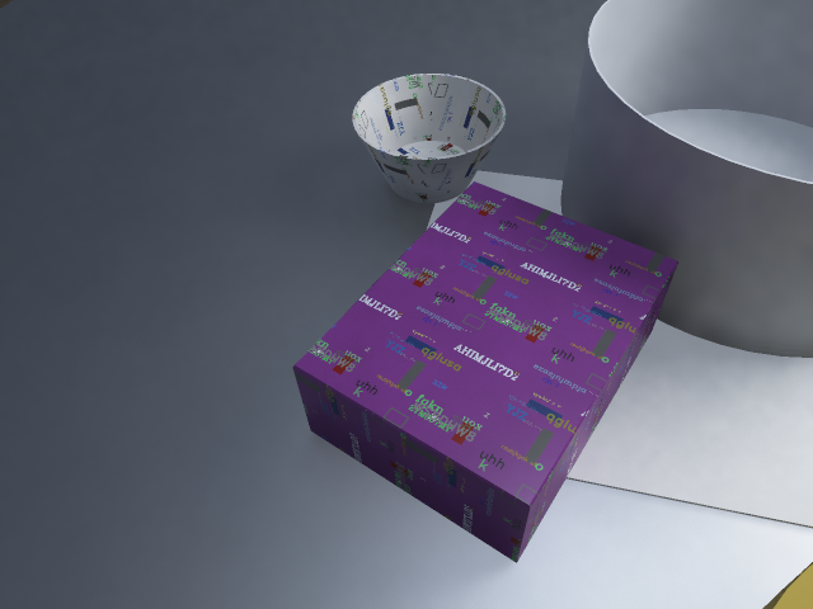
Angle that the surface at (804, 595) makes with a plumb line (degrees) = 90
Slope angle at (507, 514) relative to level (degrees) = 90
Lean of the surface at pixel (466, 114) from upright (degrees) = 22
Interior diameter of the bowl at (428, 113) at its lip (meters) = 0.091
